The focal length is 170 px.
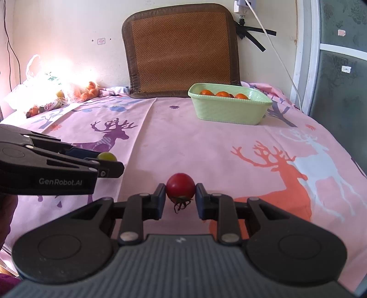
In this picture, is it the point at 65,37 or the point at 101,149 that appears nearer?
the point at 101,149

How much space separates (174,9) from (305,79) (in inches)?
20.99

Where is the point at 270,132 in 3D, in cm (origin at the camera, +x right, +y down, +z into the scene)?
(17.2, -2.7, 29.2)

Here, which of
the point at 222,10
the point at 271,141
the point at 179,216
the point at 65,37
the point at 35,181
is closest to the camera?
the point at 35,181

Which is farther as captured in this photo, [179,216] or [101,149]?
[101,149]

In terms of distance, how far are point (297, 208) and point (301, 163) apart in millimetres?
89

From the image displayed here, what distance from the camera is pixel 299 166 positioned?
0.204 metres

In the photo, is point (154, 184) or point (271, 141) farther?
point (271, 141)

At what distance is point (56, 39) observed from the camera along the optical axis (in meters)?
0.460

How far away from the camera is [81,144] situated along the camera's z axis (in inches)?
9.95

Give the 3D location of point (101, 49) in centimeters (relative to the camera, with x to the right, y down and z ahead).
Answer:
(-28.2, -35.7, 50.6)

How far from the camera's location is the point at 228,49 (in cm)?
48.2

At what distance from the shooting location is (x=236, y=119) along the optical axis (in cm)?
31.3

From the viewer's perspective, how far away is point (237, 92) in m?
0.421

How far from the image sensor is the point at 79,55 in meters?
0.510

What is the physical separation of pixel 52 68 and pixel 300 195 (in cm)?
79.1

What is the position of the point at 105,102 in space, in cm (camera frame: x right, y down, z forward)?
(-22.4, -13.5, 47.3)

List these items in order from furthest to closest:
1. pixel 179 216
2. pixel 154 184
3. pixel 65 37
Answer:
1. pixel 65 37
2. pixel 154 184
3. pixel 179 216

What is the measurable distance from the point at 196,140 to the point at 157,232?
6.27 inches

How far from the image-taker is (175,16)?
1.427ft

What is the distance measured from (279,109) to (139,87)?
46.3cm

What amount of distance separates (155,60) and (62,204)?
0.513 m

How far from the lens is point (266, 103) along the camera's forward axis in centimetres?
27.6
